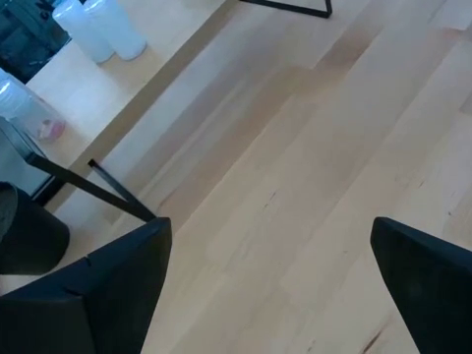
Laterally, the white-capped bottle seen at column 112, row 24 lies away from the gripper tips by 6 inches left.
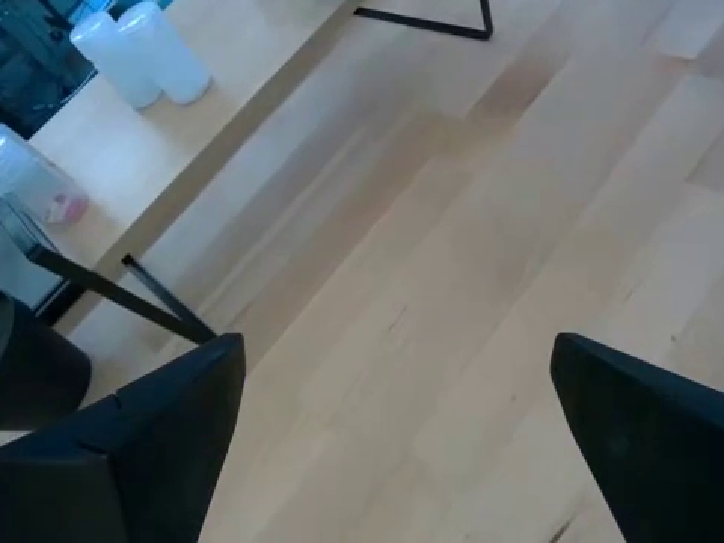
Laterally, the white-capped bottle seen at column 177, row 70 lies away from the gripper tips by 5 inches left.
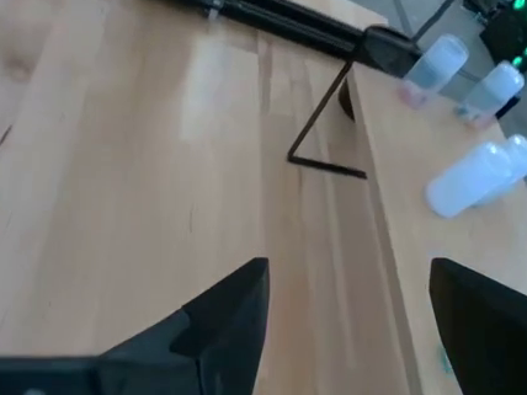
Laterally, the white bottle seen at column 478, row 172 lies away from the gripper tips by 4 inches right.
